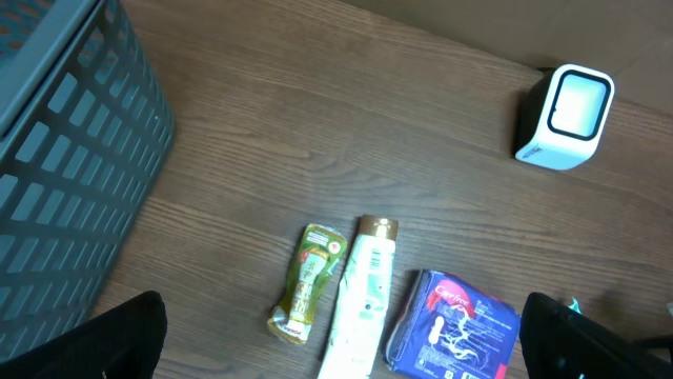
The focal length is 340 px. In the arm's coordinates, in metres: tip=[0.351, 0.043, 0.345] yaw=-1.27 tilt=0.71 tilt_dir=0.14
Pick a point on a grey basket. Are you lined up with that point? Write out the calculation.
Grey basket: at (87, 122)
Going straight down, the gripper lands at: (299, 283)
Offset right in the picture ≈ -0.169 m
Offset up in the picture ≈ 0.118 m
Picture right, in the arm's axes = (cos(yaw), sin(yaw)) = (cos(-1.27), sin(-1.27)) = (0.296, -0.955)
Picture up, in the arm's axes = (-sin(yaw), cos(yaw)) = (0.955, 0.296)
Move = offset right × picture right + offset up × picture up = -0.169 × (0.296, -0.955) + 0.118 × (0.955, 0.296) = (0.063, 0.196) m
Target = tip + move = (0.351, 0.043) + (0.063, 0.196) = (0.414, 0.239) m
Distance to move = √(0.063² + 0.196²) = 0.206 m
Lined up (within 0.02 m)? 0.206 ≥ 0.02, so no
